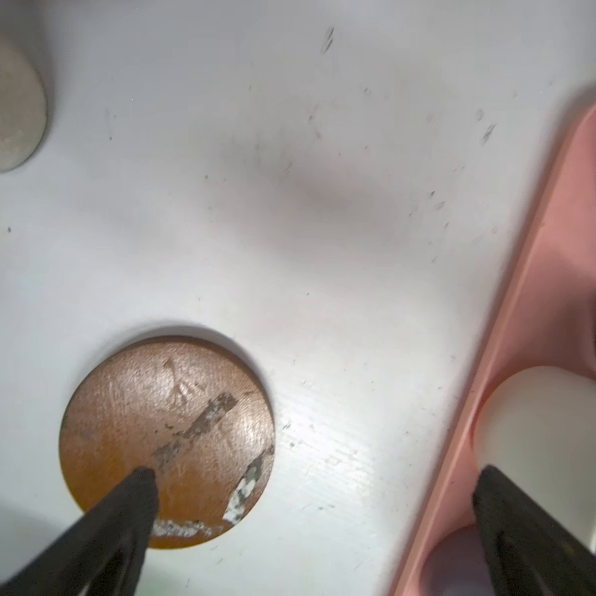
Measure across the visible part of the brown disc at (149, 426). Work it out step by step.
Real size ≈ 11.0 cm
Edges: (77, 387), (263, 489)
Size in pixels = √((263 − 77)² + (489 − 387)²) = 212 px
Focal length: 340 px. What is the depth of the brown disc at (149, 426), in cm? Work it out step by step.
Distance = focal length × real size ÷ size in pixels = 340 × 11.0 ÷ 212 = 17.6 cm
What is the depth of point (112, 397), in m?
0.173
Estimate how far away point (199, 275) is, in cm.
17.8
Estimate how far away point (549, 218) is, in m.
0.193
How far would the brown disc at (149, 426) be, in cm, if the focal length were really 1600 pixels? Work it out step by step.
Distance = focal length × real size ÷ size in pixels = 1600 × 11.0 ÷ 212 = 83.0 cm
